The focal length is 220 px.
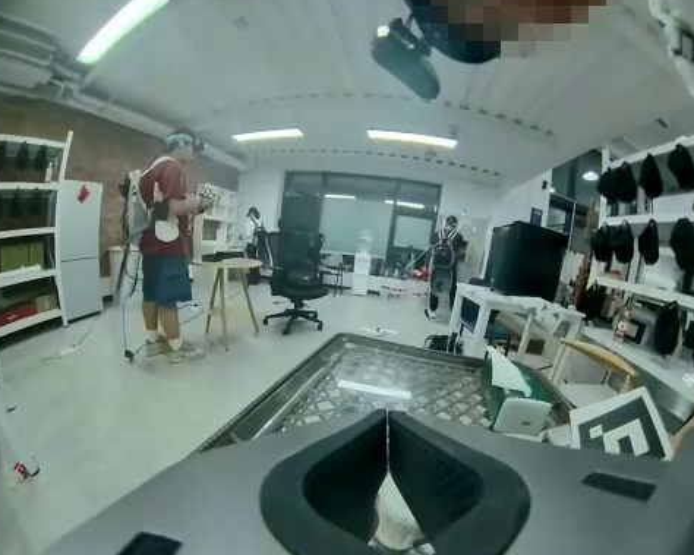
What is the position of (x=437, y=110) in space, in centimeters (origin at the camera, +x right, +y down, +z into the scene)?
(107.5, -222.1, 241.5)

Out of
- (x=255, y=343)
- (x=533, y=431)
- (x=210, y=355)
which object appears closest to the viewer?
(x=533, y=431)

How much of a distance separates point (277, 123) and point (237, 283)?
9.457 ft

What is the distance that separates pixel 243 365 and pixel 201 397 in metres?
0.433

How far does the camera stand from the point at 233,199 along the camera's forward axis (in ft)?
15.633

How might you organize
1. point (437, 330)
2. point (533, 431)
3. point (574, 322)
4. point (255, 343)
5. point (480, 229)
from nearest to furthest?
point (533, 431)
point (574, 322)
point (255, 343)
point (437, 330)
point (480, 229)

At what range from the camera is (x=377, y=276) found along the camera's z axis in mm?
4564

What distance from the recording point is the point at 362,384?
1.394 feet

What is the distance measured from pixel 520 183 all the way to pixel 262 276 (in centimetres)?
585.2

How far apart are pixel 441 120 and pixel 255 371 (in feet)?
11.888

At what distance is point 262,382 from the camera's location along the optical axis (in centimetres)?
136.1

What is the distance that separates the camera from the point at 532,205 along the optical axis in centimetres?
373.5

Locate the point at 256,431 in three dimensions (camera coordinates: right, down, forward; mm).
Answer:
(-141, 221, 275)

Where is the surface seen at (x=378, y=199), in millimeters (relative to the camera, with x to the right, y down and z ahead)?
(614, -1602, 4435)

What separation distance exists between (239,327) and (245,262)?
2.540 ft

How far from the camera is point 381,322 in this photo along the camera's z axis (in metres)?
2.759

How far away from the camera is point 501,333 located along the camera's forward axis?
1.512 metres

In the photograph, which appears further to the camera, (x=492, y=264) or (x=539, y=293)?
(x=492, y=264)

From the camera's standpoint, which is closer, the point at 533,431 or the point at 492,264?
the point at 533,431

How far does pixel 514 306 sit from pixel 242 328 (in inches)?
93.70

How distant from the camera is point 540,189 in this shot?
11.996ft

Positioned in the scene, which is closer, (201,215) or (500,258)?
(500,258)

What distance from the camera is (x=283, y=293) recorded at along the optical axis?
218.5 centimetres
